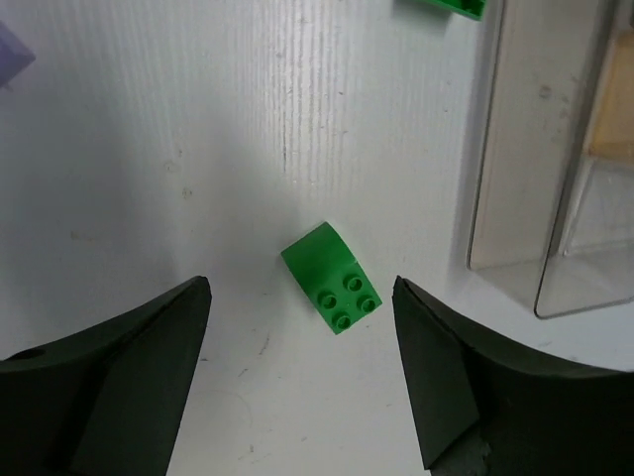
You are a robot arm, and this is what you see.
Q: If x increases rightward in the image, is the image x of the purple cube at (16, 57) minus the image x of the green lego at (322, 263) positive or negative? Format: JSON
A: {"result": "negative"}
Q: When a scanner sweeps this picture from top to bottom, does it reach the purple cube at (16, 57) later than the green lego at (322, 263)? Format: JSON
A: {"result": "no"}
